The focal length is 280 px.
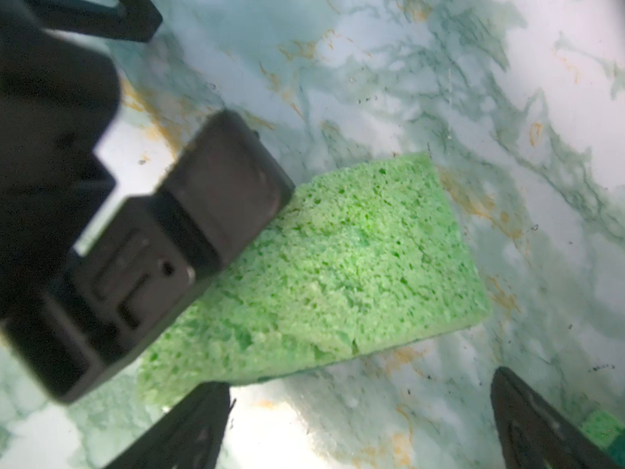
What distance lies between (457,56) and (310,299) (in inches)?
5.37

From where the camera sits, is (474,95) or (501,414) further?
(474,95)

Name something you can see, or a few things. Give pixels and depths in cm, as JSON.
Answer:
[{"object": "green sponge", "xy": [328, 266], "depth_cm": 10.8}]

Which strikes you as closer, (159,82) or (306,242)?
(306,242)

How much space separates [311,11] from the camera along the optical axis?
141mm

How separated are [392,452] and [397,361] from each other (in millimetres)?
39

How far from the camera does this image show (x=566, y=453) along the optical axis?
5.4 centimetres

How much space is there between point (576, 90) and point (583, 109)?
0.42 inches

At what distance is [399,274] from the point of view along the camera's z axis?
0.105m

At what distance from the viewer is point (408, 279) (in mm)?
104

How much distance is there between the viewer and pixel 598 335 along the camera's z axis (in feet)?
0.394

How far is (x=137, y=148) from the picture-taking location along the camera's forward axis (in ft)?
0.480

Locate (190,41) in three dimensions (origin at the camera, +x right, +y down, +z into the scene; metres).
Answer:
(-0.058, -0.088, 0.146)

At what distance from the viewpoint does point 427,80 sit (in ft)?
0.438

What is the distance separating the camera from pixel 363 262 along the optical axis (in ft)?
0.352

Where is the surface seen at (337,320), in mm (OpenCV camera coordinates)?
(10, 29, 101)

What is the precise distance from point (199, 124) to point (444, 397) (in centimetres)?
17.1
